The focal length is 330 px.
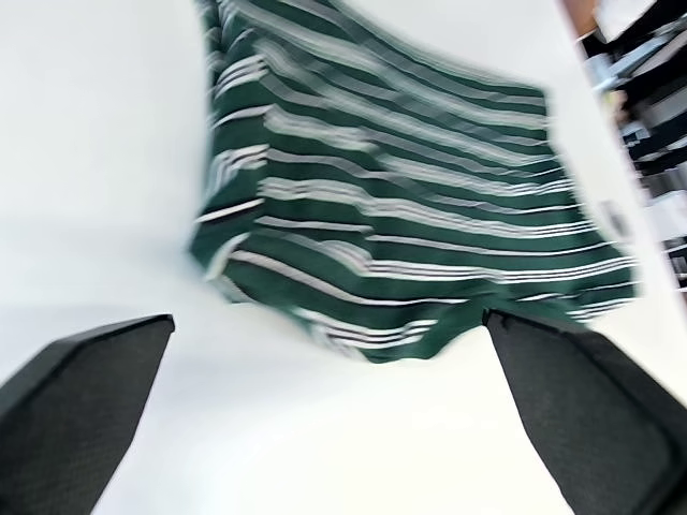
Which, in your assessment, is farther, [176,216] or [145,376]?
[176,216]

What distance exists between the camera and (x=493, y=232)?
0.25 metres

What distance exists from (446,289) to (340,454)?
116 millimetres

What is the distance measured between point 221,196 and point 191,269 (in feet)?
0.12

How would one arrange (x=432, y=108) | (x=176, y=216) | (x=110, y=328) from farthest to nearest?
(x=432, y=108)
(x=176, y=216)
(x=110, y=328)

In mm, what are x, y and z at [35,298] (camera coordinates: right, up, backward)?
(-110, -7, -117)

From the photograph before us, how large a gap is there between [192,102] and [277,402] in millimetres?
156

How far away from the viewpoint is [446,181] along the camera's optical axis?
249 mm

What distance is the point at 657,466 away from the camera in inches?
1.85

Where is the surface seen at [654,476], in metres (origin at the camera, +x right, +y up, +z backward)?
(0.047, -0.030, -0.047)

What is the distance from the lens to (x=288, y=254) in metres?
0.16

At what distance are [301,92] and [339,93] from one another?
0.109 ft

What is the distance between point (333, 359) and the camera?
0.16 metres

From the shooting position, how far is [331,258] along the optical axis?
0.17 meters

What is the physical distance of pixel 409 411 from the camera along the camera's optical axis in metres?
0.17

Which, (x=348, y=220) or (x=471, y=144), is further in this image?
(x=471, y=144)

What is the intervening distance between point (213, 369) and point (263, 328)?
0.090 ft

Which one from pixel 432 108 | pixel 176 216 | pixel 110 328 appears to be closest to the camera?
pixel 110 328

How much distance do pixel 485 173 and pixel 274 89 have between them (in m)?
0.19

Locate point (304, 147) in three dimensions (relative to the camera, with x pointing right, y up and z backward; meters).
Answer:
(-0.021, 0.074, -0.186)

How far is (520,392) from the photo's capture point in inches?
3.30

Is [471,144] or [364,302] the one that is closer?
[364,302]

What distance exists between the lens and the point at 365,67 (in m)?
0.24
